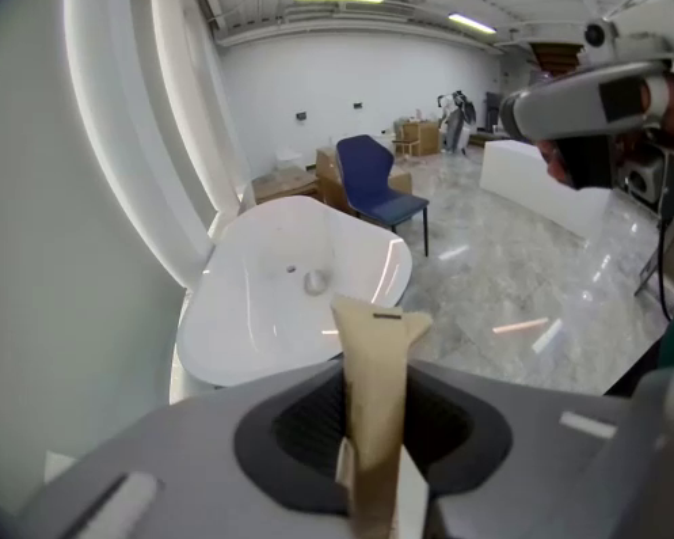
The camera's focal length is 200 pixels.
> camera to the beige toothbrush box at (370, 364) distance pls
Use feet. Digits only.
0.3
> When you look at this picture and think about how far things are from the camera, which would you say is nearer, pixel (201, 162) or pixel (238, 185)?
pixel (201, 162)
> Give me the range from the camera to pixel (503, 235). Use feet. Digits only.
5.5
> Give the depth of pixel (374, 413) relative to the camera. Use feet. Digits only.
0.3
> How far does pixel (510, 170) lie from the point of view of this shot? Use feet. Digits only.
6.4
> Checking: how far is the beige toothbrush box at (370, 364) from pixel (238, 185)? Use feet. Digits only.
7.7
> Which one is farther, camera-wise: pixel (387, 155) or pixel (296, 265)?
pixel (387, 155)
> If you stretched a string from pixel (296, 265) straight to pixel (503, 235), how long would it be? Use feet. Digits only.
6.7
